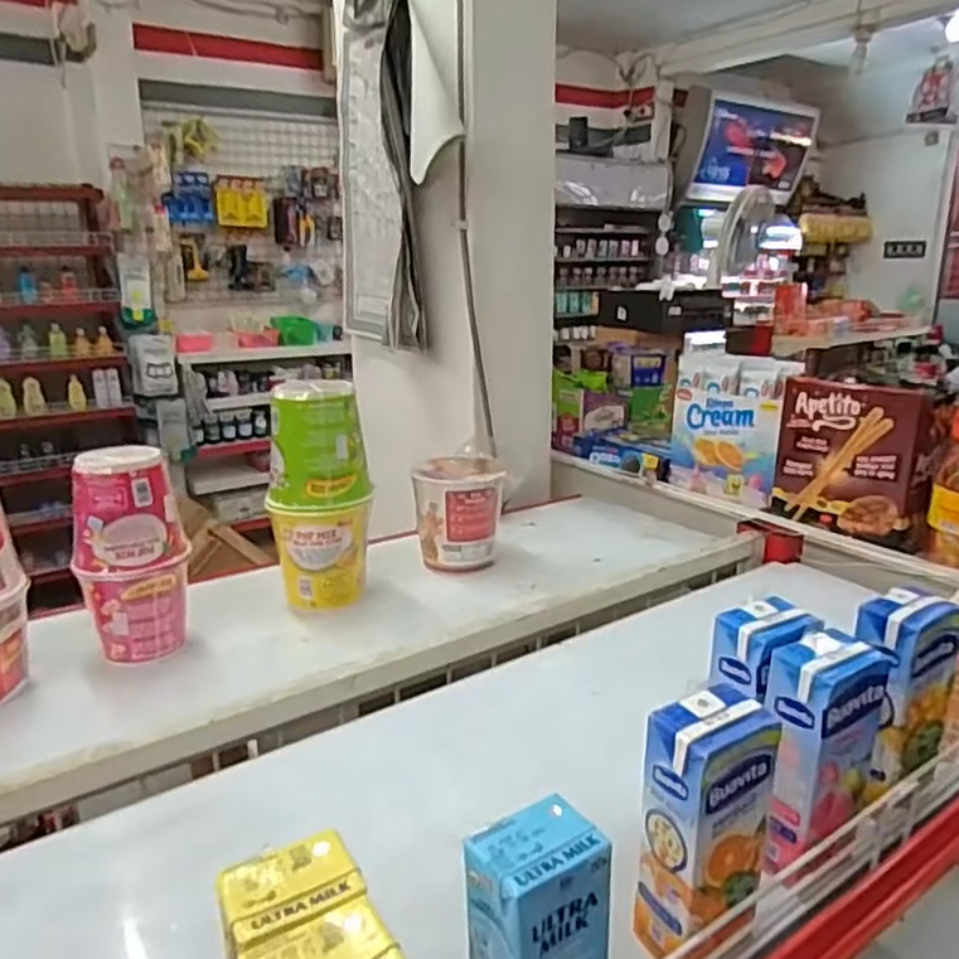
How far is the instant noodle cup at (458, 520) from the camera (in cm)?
86.3
